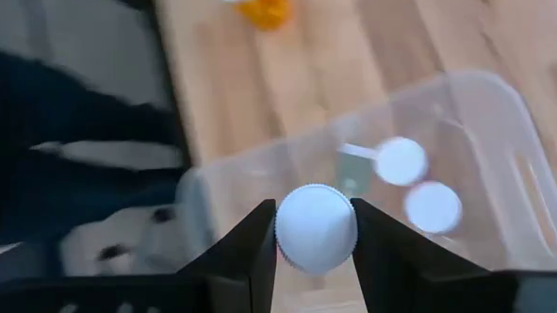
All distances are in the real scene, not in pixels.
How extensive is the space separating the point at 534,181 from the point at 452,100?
0.07 meters

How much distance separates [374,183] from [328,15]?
0.467 ft

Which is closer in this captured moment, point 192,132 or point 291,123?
point 291,123

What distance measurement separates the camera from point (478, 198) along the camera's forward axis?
0.20m

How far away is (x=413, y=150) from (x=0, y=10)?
8.431 ft

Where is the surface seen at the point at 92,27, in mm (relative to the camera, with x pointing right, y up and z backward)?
(-915, 634, -1529)

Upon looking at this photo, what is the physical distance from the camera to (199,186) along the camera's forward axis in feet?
1.00

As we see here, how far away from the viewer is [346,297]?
0.788ft

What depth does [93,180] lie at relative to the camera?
2.677 feet

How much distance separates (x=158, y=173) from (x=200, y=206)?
2.583ft

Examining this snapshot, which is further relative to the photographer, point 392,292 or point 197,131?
point 197,131

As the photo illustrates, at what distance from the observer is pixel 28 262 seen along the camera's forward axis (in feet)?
3.07

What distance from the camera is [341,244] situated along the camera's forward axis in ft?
0.29

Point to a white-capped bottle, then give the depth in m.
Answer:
[316,228], 0.089 m

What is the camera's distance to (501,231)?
0.645ft

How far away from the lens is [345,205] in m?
0.09

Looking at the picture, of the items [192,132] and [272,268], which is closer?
[272,268]

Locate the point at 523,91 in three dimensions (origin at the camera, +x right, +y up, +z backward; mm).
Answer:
(160, 42, -193)
